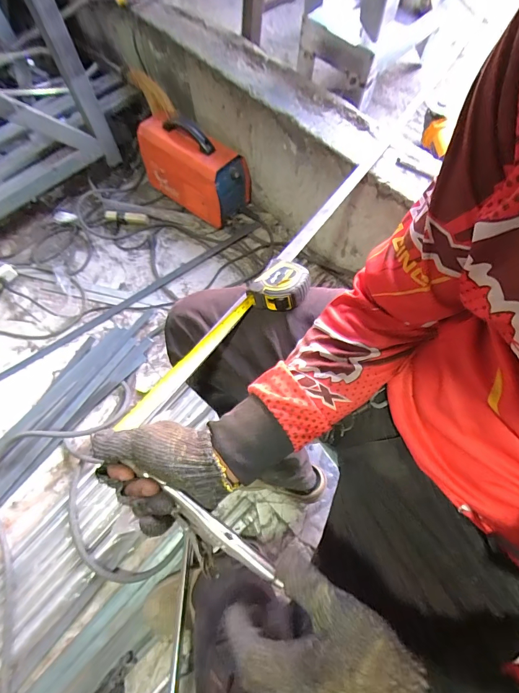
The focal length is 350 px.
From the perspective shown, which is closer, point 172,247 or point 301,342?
point 301,342

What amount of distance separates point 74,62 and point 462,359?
110.2cm

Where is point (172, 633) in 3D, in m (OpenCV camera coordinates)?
(-0.181, 0.596, 0.730)

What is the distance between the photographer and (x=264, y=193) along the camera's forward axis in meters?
1.067

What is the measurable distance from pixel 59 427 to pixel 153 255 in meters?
0.564

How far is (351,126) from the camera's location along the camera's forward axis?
0.798 m

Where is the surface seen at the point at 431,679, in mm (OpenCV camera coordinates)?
(119, 229, 243)

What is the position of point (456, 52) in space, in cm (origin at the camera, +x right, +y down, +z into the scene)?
(58.7, -87.5, 104.7)

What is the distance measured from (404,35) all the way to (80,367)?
120.1cm

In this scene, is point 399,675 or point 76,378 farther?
point 76,378

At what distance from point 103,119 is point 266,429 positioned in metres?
1.123

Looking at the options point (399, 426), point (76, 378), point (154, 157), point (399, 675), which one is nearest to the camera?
point (399, 675)

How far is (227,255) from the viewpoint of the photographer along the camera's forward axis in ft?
3.596

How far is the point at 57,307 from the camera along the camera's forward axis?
103.8cm

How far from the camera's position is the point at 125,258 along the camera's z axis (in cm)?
109.9

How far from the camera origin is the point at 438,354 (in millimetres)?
304

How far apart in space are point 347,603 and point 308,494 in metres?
0.492

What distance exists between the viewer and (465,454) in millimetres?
285

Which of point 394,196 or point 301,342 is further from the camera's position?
point 394,196

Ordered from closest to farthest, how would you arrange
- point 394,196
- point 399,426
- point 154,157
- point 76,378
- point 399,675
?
point 399,675, point 399,426, point 394,196, point 76,378, point 154,157

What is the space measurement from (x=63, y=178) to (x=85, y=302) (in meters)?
0.430

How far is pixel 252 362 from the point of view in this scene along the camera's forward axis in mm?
471

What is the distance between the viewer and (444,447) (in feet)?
0.991
